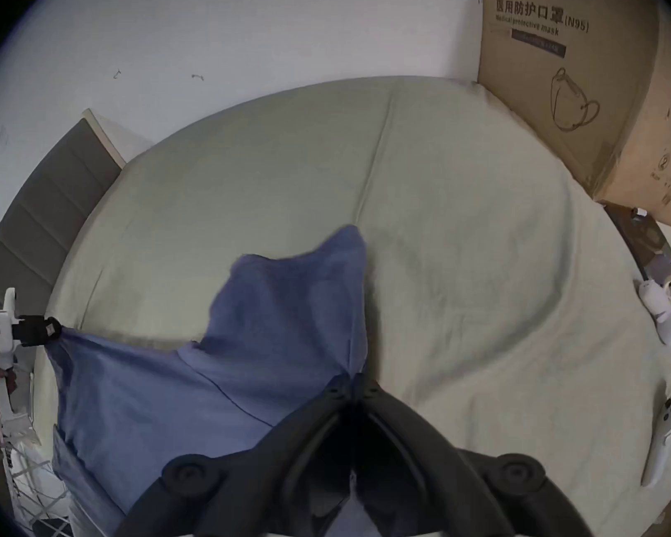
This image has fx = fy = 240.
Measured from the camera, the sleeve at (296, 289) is 0.221 meters away.
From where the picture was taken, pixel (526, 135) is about 0.316 meters away.
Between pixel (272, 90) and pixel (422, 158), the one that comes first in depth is pixel (422, 158).
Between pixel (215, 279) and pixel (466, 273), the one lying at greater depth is pixel (215, 279).
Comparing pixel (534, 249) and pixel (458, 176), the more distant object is pixel (458, 176).
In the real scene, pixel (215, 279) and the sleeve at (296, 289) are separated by 0.103 meters, point to point.
